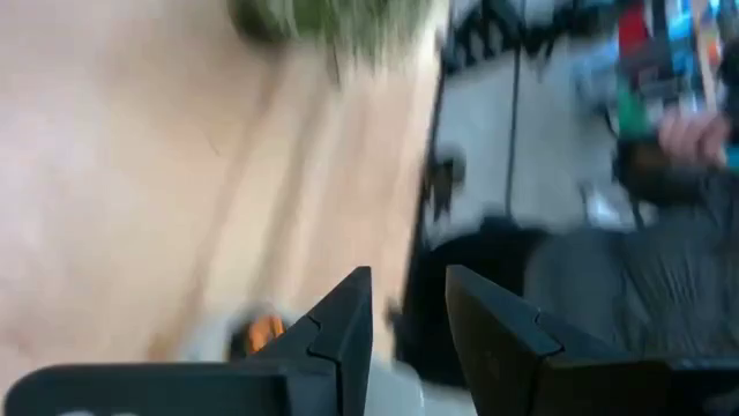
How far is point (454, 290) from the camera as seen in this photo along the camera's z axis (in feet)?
0.317

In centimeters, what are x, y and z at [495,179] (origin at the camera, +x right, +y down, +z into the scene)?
(74.2, -19.6, 225.1)

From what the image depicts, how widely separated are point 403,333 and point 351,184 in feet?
0.584

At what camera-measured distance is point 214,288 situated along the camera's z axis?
283mm

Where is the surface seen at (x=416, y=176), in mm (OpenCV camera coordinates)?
(54, -45, 469)

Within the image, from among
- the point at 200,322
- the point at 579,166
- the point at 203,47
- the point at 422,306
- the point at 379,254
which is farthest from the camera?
the point at 579,166

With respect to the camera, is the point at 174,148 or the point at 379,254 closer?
the point at 174,148

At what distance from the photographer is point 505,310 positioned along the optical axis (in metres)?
0.075

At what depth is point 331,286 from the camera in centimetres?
36.1

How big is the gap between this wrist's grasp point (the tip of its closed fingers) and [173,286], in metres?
0.218

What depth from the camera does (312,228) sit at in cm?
35.2

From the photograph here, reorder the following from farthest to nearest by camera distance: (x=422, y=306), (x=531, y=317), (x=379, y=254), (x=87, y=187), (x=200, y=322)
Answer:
(x=422, y=306) → (x=379, y=254) → (x=200, y=322) → (x=87, y=187) → (x=531, y=317)

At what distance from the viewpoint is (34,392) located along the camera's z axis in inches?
1.38

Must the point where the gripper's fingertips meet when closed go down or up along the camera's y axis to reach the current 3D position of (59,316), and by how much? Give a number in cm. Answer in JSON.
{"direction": "down", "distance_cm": 4.2}

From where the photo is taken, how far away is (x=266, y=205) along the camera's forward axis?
32.1cm

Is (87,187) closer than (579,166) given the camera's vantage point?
Yes

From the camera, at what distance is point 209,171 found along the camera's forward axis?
29.0cm

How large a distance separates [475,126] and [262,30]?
1.981 metres

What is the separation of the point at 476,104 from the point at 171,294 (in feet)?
7.154

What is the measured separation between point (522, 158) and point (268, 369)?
2563 mm

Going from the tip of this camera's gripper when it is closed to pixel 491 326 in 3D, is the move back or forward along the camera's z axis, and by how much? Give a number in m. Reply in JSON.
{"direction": "back", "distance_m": 0.035}

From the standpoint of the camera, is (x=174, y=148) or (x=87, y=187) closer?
(x=87, y=187)

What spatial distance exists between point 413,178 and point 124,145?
0.306m

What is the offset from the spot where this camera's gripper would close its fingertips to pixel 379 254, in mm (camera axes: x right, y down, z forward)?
(-3, 27, 300)

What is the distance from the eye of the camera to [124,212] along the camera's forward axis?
0.247 metres

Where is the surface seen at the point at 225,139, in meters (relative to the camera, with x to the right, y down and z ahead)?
(-0.119, -0.059, 0.302)

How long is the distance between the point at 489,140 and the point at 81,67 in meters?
2.221
